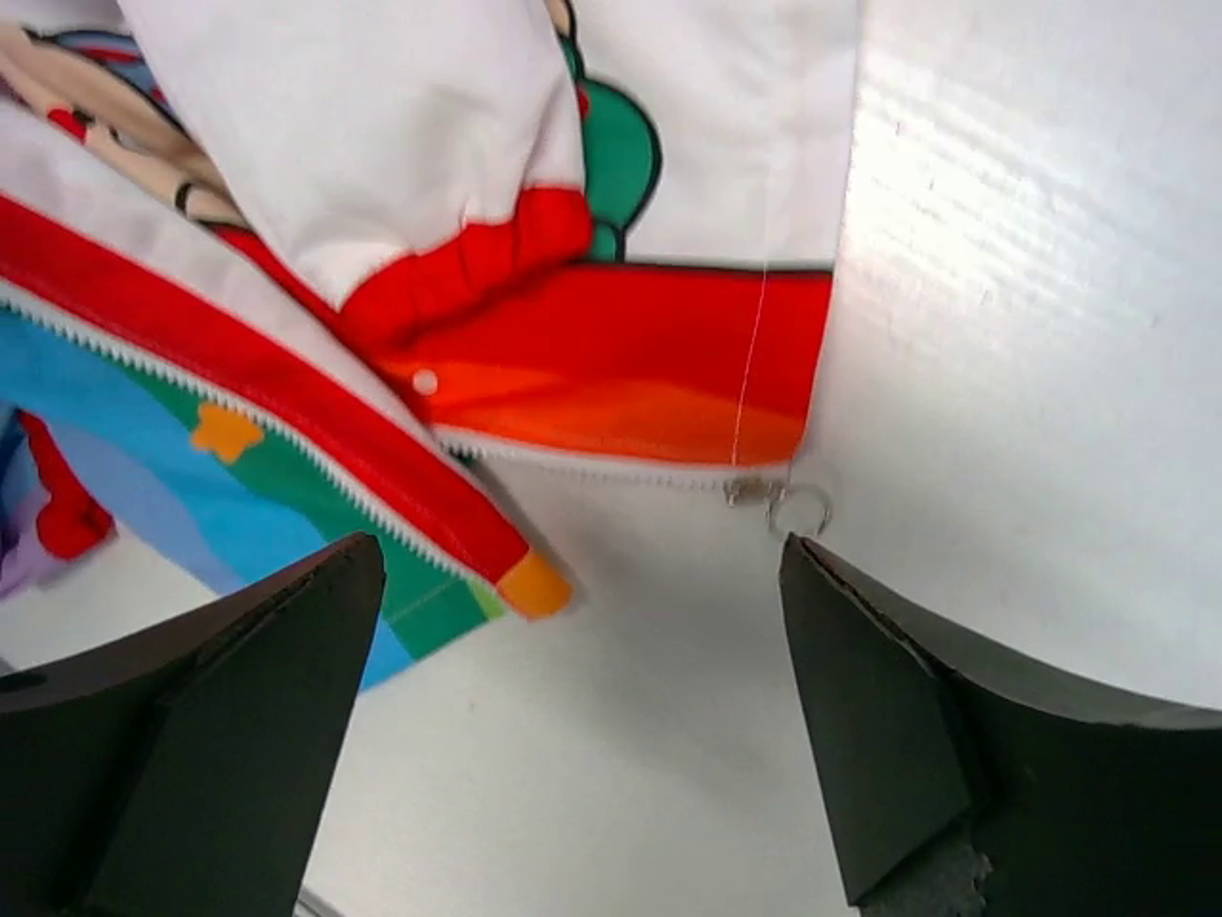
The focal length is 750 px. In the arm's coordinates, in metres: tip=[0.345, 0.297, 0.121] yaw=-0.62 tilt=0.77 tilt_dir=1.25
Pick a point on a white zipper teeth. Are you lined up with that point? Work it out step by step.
White zipper teeth: pixel (44, 316)
Where the gripper would land if lowered straight down: (675, 477)
Offset right in the image ≈ -0.173 m
Offset up in the image ≈ 0.050 m
Image right, in the arm's axes = (cos(yaw), sin(yaw)) = (cos(-0.62), sin(-0.62)) = (0.814, -0.581)
Image up, in the arm's axes = (-sin(yaw), cos(yaw)) = (0.581, 0.814)
Move = offset right * image right + offset up * image up = -0.173 * (0.814, -0.581) + 0.050 * (0.581, 0.814) = (-0.112, 0.141) m
New position = tip + move = (0.345, 0.297) + (-0.112, 0.141) = (0.233, 0.438) m
Length of the move = sqrt((-0.112)^2 + 0.141^2) = 0.180 m
Lined up (within 0.02 m)? 0.180 >= 0.02, so no
